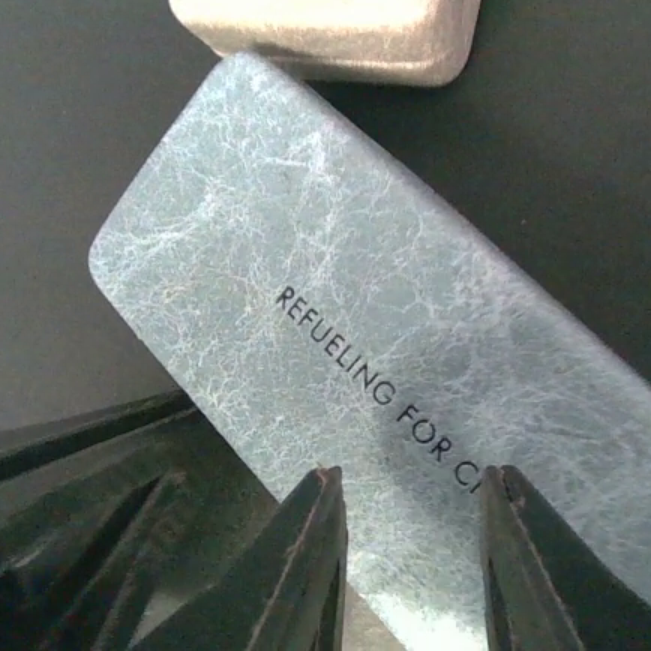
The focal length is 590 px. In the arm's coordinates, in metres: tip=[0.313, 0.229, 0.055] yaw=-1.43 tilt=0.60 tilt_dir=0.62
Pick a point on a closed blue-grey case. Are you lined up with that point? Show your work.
Closed blue-grey case: at (372, 291)
Going straight down, the gripper lands at: (430, 481)
Gap right in the picture ≈ -0.010 m
Gap up in the picture ≈ 0.034 m
Picture right, in the arm's axes = (cos(yaw), sin(yaw)) = (cos(-1.43), sin(-1.43)) = (0.140, -0.990)
Picture up, in the arm's axes = (-sin(yaw), cos(yaw)) = (0.990, 0.140)
Move = gap right × picture right + gap up × picture up = -0.010 × (0.140, -0.990) + 0.034 × (0.990, 0.140) = (0.032, 0.015) m
Goal = tip + move = (0.313, 0.229) + (0.032, 0.015) = (0.345, 0.244) m
Length of the move = √(0.032² + 0.015²) = 0.035 m
Lined up (within 0.02 m)? 0.035 ≥ 0.02, so no
